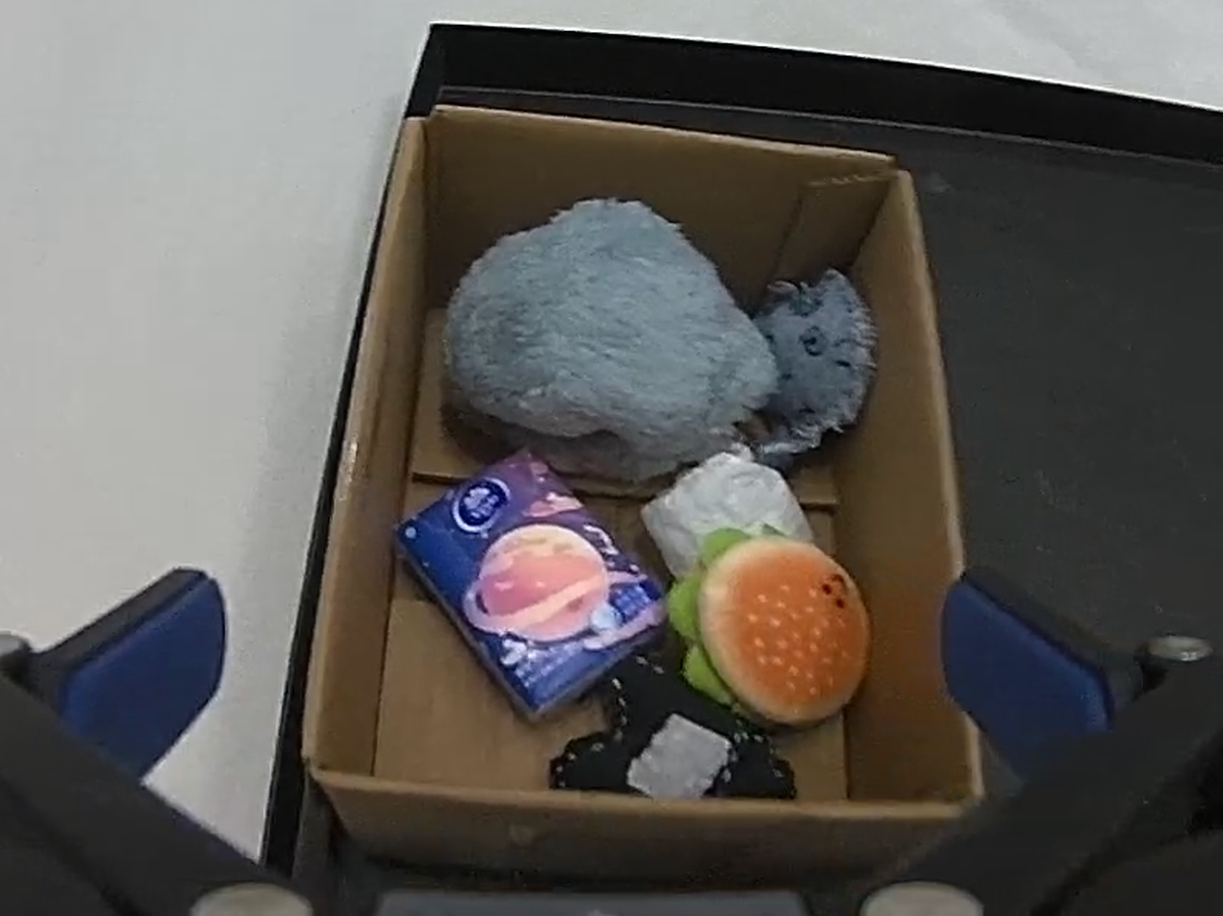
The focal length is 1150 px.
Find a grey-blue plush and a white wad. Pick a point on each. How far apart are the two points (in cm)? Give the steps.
Grey-blue plush: at (604, 359), depth ≈ 31.5 cm
White wad: at (727, 513), depth ≈ 33.3 cm
Difference across the image ≈ 5.9 cm
Depth difference = 33.3 − 31.5 = 1.8 cm
Total distance = √(difference across the image² + depth difference²) = √(5.9² + 1.8²) = 6.2 cm
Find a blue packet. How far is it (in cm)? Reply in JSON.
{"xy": [529, 581], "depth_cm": 31.6}
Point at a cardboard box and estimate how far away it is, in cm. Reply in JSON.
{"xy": [937, 454], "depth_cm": 28.5}
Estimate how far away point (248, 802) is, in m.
0.308
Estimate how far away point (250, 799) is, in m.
0.308
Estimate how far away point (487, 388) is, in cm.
32.2
